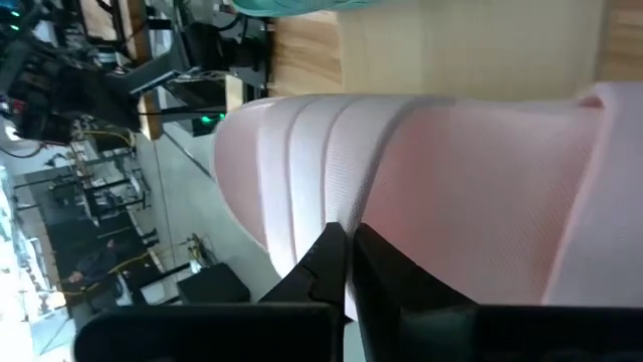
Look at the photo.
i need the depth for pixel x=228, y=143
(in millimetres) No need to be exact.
155 millimetres
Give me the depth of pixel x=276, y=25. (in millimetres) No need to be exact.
611 millimetres
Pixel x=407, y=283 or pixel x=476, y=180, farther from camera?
pixel x=476, y=180
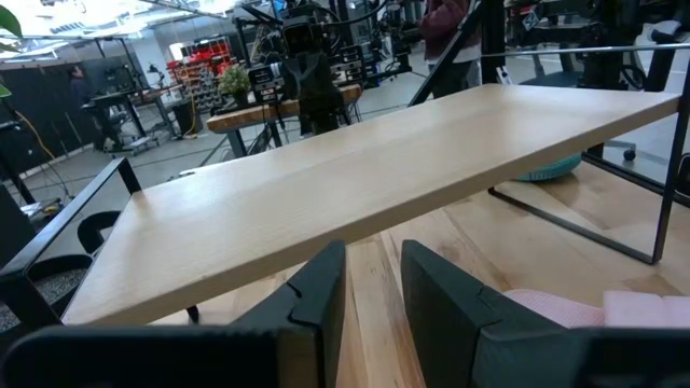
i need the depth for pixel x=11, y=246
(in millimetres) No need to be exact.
2835 millimetres
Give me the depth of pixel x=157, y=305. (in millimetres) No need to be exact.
146 millimetres
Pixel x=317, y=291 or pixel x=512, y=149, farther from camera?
pixel x=512, y=149
